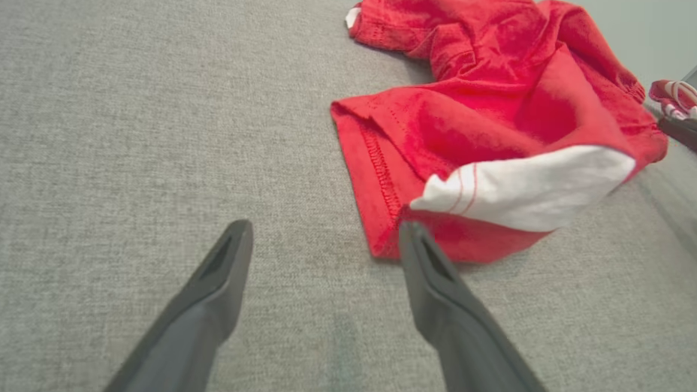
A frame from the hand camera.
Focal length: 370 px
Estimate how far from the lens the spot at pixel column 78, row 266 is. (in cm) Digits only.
10.6
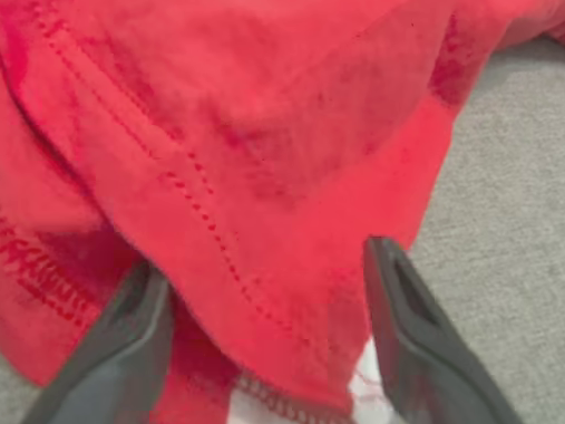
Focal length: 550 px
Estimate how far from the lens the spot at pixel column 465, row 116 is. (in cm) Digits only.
18.0
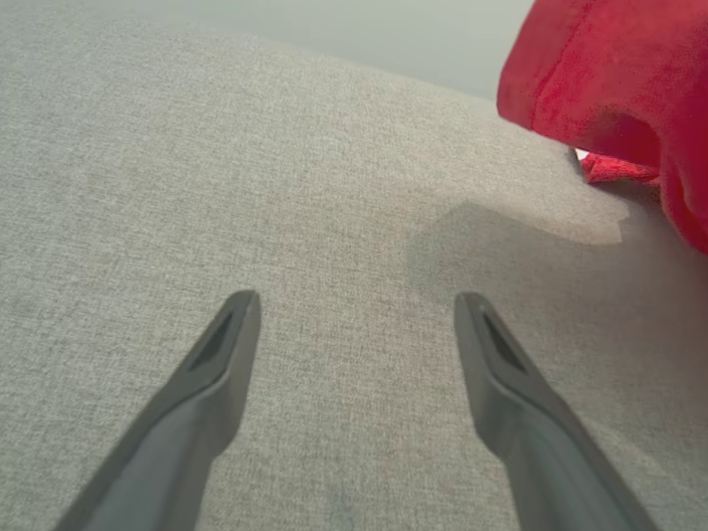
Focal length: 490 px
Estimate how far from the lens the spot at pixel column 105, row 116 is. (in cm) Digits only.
24.7
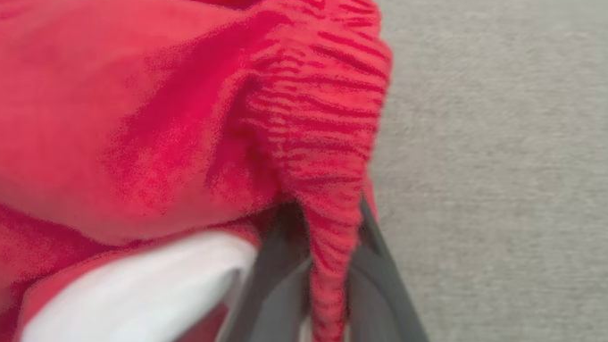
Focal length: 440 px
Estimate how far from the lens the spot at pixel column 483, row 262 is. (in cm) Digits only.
13.1
